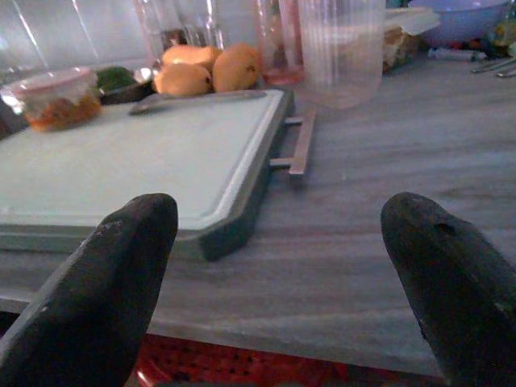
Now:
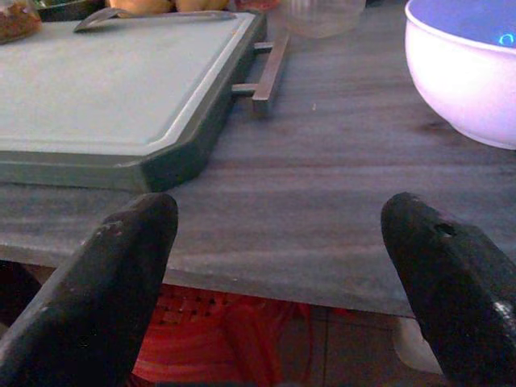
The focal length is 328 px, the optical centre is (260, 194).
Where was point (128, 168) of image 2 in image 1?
[188, 241]
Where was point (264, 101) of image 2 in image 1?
[300, 175]
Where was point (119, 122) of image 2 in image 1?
[177, 198]
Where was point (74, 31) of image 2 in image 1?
[129, 114]
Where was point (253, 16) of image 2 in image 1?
[282, 93]
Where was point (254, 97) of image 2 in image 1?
[291, 171]
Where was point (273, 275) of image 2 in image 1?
[320, 337]
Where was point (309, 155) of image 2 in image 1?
[343, 222]
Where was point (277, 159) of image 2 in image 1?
[315, 227]
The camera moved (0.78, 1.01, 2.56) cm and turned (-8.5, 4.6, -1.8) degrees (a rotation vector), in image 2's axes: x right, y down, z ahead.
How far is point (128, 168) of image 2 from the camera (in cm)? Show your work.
Match in image 1: (188, 241)
Lens distortion: small
Corrected for the turn = (188, 241) rotated by (8.5, -4.6, 1.8) degrees = (160, 190)
Disparity in x = 160 - 128 = 32 px
Pixels from centre = 160 - 260 = -100 px
Depth = (focal length * move right - pixels from centre * move ahead) / disparity = (328 * 0.78 - (-100) * 2.56) / 32 = (255.84 - (-256)) / 32 = 511.84 / 32 = 16.0 cm
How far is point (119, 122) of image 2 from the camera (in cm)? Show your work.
Match in image 1: (177, 198)
Lens distortion: small
Corrected for the turn = (177, 198) rotated by (8.5, -4.6, 1.8) degrees = (148, 145)
Disparity in x = 148 - 119 = 29 px
Pixels from centre = 148 - 260 = -112 px
Depth = (focal length * move right - pixels from centre * move ahead) / disparity = (328 * 0.78 - (-112) * 2.56) / 29 = (255.84 - (-286.72)) / 29 = 542.56 / 29 = 18.7 cm
